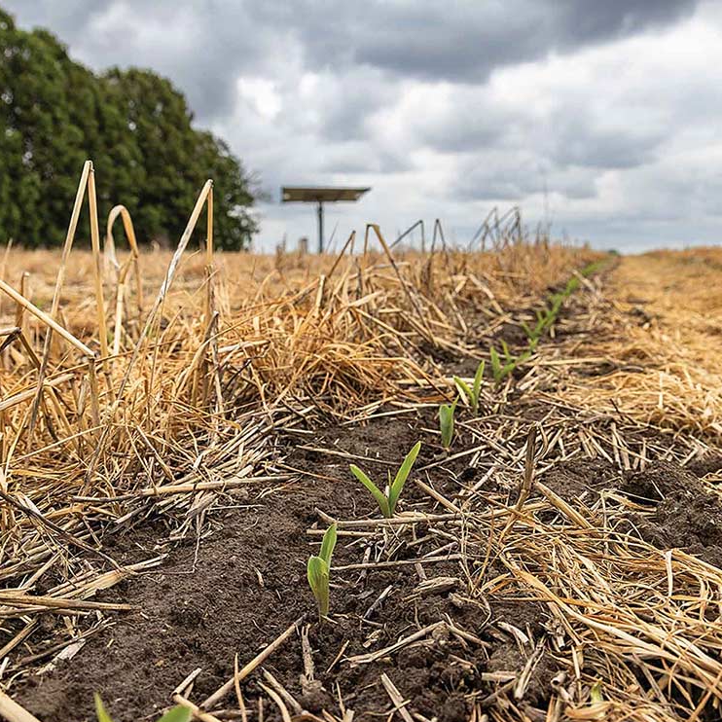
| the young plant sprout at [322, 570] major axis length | 5 cm |
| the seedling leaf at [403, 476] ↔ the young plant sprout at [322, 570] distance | 11 cm |
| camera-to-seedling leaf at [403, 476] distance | 64 cm |
